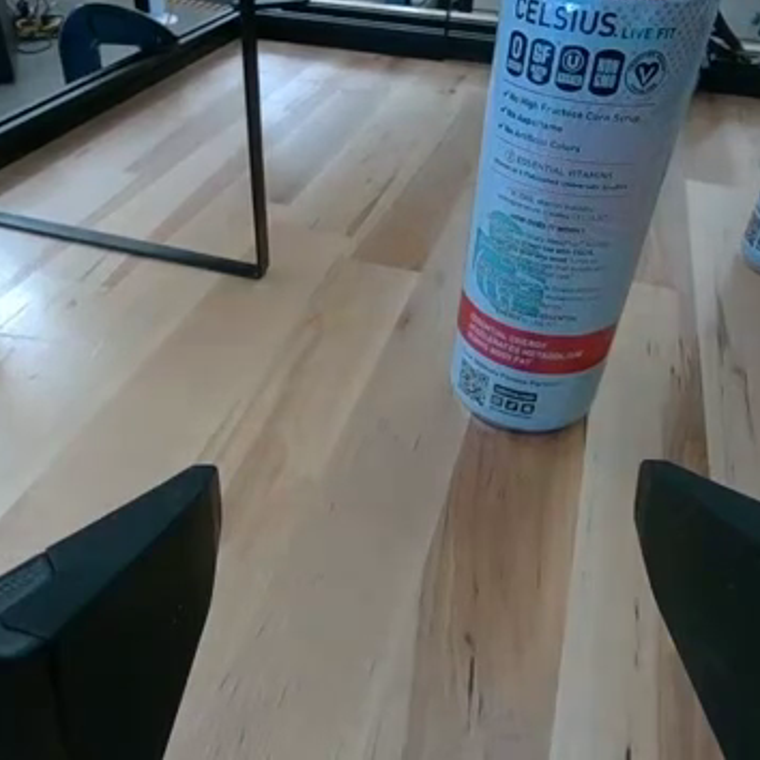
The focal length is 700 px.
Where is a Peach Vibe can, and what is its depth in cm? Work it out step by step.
Pixel: (572, 202)
Endpoints: (477, 184), (651, 215)
Size in the image = √((651 − 477)² + (215 − 184)²) = 177 px
Physical size ≈ 5.3 cm
Distance = focal length × physical size ÷ size in the image = 700 × 5.3 ÷ 177 = 21.0 cm
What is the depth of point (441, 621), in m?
0.20
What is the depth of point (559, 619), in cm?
20.4
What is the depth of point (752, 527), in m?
0.08
